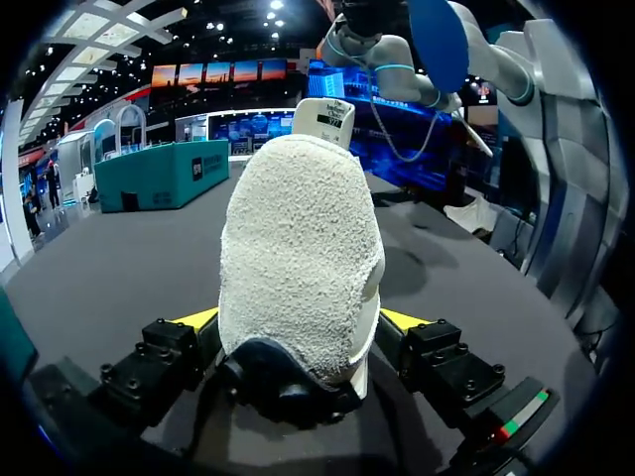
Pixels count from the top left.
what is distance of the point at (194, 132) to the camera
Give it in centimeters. The point at (194, 132) sits about 448.0 cm away.
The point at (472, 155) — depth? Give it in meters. 3.330 m.
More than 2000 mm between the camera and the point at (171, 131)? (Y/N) Y
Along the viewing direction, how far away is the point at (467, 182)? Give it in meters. It's 3.677 m away.
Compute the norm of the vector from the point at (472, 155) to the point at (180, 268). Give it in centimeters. Estimated: 519.1 cm.
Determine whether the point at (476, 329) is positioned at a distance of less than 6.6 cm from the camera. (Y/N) N
